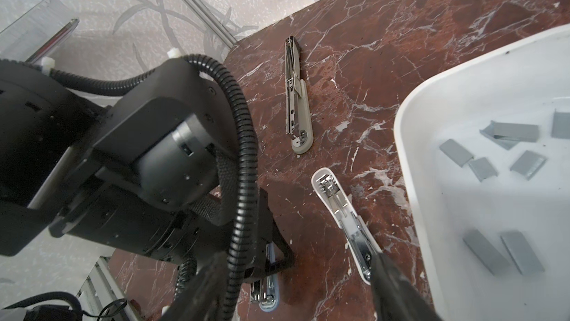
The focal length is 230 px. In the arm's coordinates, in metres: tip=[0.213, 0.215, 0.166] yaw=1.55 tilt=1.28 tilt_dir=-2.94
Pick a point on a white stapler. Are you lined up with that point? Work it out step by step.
White stapler: at (334, 198)
Spot straight below the gripper: (408, 308)
Gap right in the image ≈ -0.041 m
Gap up in the image ≈ 0.092 m
Image right, in the arm's axes = (cos(yaw), sin(yaw)) = (cos(1.55), sin(1.55)) = (0.021, 1.000)
Image up, in the arm's axes = (-sin(yaw), cos(yaw)) = (-1.000, 0.021)
Move = gap right × image right + gap up × image up = -0.041 × (0.021, 1.000) + 0.092 × (-1.000, 0.021) = (-0.093, -0.039) m
New position = tip + move = (0.213, 0.215) + (-0.093, -0.039) = (0.120, 0.176) m
Length of the move = √((-0.093)² + (-0.039)²) = 0.101 m
Lined up (within 0.02 m)? 0.101 ≥ 0.02, so no
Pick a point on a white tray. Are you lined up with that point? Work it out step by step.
White tray: at (406, 122)
Spot straight below the gripper: (408, 308)
Gap right in the image ≈ 0.055 m
Gap up in the image ≈ 0.118 m
Image right, in the arm's axes = (cos(yaw), sin(yaw)) = (cos(1.55), sin(1.55)) = (0.021, 1.000)
Image up, in the arm's axes = (-sin(yaw), cos(yaw)) = (-1.000, 0.021)
Move = gap right × image right + gap up × image up = 0.055 × (0.021, 1.000) + 0.118 × (-1.000, 0.021) = (-0.117, 0.057) m
New position = tip + move = (0.213, 0.215) + (-0.117, 0.057) = (0.096, 0.272) m
Length of the move = √((-0.117)² + 0.057²) = 0.130 m
Lined up (within 0.02 m)? 0.130 ≥ 0.02, so no
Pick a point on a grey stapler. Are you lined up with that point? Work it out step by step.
Grey stapler: at (297, 108)
Spot straight below the gripper: (408, 308)
Gap right in the image ≈ -0.089 m
Gap up in the image ≈ 0.260 m
Image right, in the arm's axes = (cos(yaw), sin(yaw)) = (cos(1.55), sin(1.55)) = (0.021, 1.000)
Image up, in the arm's axes = (-sin(yaw), cos(yaw)) = (-1.000, 0.021)
Move = gap right × image right + gap up × image up = -0.089 × (0.021, 1.000) + 0.260 × (-1.000, 0.021) = (-0.262, -0.084) m
New position = tip + move = (0.213, 0.215) + (-0.262, -0.084) = (-0.049, 0.131) m
Length of the move = √((-0.262)² + (-0.084)²) = 0.275 m
Lined up (within 0.02 m)? 0.275 ≥ 0.02, so no
